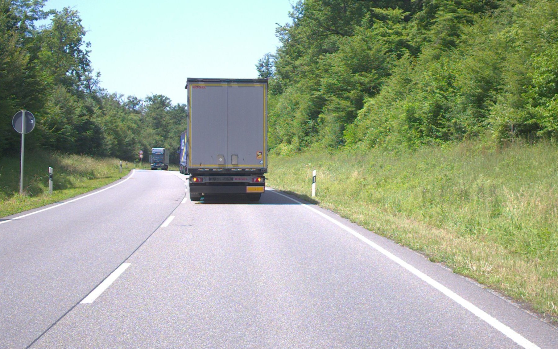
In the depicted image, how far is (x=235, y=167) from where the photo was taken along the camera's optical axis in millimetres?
32551

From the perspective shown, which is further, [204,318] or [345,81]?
[345,81]

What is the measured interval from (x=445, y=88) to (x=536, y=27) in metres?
9.57

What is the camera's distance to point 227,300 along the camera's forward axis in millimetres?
11002

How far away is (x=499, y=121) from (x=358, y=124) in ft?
130

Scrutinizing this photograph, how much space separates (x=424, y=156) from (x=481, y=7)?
40.2 ft

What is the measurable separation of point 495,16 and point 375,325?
45.0m

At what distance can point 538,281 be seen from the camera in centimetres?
1323

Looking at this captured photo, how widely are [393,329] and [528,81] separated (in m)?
26.4

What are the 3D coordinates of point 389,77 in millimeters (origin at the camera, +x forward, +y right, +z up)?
(78095, 8150, 7091)

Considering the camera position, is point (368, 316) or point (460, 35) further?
point (460, 35)

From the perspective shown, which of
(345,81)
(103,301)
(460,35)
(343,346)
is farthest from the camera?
(345,81)

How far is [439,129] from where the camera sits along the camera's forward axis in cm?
5079

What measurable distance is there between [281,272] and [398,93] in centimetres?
5526

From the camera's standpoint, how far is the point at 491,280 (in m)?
13.0

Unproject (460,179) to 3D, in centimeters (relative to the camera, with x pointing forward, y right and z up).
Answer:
(3320, 568, -16)

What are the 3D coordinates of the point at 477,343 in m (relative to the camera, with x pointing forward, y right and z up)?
(8.61, 1.61, -1.36)

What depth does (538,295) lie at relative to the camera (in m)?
11.6

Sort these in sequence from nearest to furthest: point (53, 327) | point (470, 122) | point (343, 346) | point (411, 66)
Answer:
point (343, 346)
point (53, 327)
point (470, 122)
point (411, 66)

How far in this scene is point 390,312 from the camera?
1031 centimetres

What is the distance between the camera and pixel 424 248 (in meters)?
17.4

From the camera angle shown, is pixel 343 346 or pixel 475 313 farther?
pixel 475 313

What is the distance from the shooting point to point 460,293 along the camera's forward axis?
11.8 m
